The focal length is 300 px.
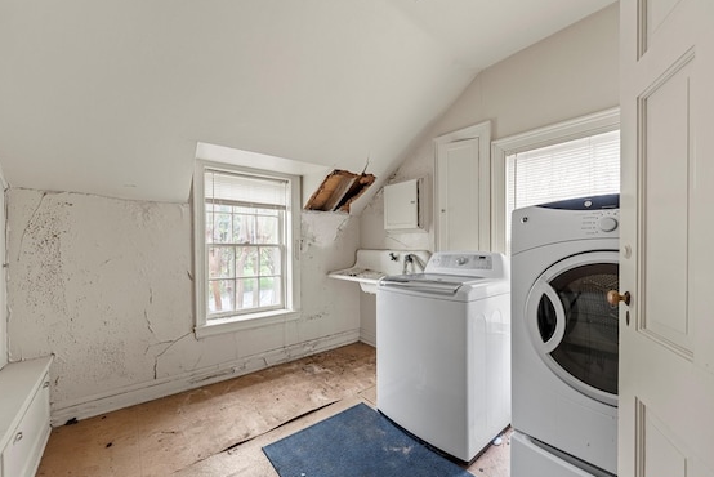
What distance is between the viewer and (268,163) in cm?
276

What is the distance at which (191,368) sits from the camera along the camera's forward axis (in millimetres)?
2497

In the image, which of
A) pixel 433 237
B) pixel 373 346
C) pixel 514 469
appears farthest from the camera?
pixel 373 346

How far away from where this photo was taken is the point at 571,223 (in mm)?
1265

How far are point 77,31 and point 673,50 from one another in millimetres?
2157

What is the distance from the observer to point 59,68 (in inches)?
59.2

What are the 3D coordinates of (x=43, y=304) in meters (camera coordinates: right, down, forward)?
(-2.09, 0.45, 1.99)

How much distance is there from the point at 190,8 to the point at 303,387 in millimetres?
2597

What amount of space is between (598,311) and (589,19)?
183 centimetres

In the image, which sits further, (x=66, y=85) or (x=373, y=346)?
(x=373, y=346)

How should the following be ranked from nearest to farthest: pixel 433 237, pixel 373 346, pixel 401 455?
pixel 401 455 < pixel 433 237 < pixel 373 346

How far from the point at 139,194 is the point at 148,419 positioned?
5.33ft

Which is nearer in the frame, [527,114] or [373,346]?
[527,114]

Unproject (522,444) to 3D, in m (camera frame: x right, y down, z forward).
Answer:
(0.76, 0.94, 1.36)

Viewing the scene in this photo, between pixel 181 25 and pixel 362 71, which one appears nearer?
pixel 181 25

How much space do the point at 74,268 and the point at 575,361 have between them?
9.92 feet

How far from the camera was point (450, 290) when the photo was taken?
5.40 ft

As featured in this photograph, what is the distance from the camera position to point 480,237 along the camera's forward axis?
8.10 feet

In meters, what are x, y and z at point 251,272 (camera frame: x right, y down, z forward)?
(-1.04, 0.35, 2.98)

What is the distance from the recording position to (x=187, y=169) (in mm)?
2258

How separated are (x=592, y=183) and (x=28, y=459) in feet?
11.4

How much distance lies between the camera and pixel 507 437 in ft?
6.12

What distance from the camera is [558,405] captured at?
126 cm
